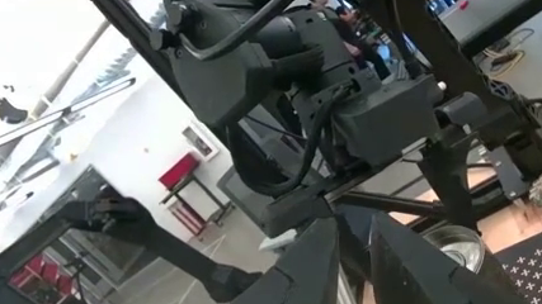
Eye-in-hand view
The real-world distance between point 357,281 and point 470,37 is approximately 26.8 inches.
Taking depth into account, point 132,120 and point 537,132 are 201.4 inches apart.
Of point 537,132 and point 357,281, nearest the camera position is point 537,132.
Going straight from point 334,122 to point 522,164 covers 18.7 inches.
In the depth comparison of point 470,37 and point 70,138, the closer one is point 470,37.
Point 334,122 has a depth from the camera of 10.6 inches.
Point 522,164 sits 23.4 inches from the camera.
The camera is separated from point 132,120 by 207.9 inches.
